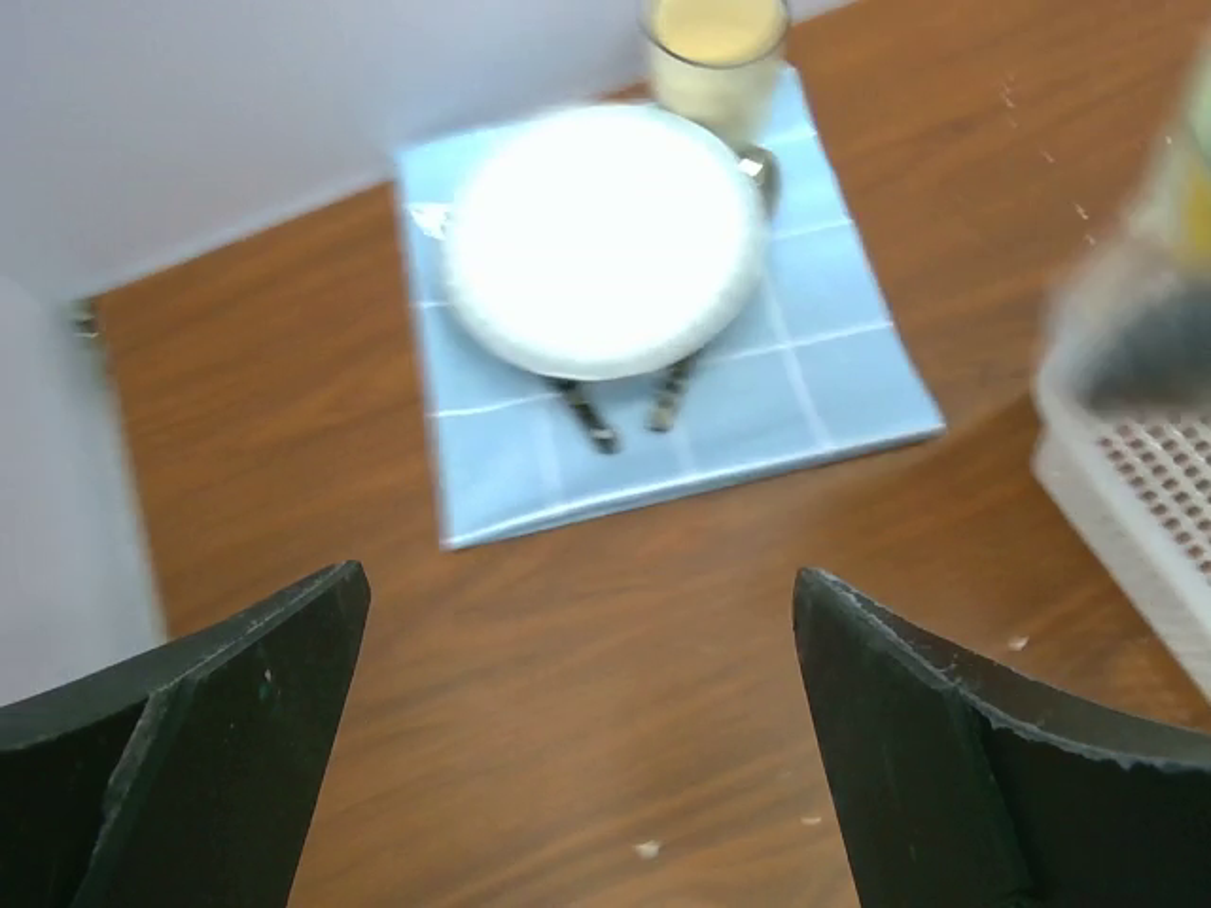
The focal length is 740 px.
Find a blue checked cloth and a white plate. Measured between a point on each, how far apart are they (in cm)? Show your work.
Blue checked cloth: at (808, 383), depth ≈ 46.8 cm
White plate: at (608, 235), depth ≈ 49.5 cm
Difference in the image plane ≈ 16.3 cm
Depth difference = 49.5 - 46.8 = 2.7 cm
Straight-line distance = √(difference in the image plane² + depth difference²) = √(16.3² + 2.7²) = 16.5 cm
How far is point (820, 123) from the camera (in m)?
0.544
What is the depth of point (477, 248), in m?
0.481
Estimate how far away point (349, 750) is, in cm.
41.1
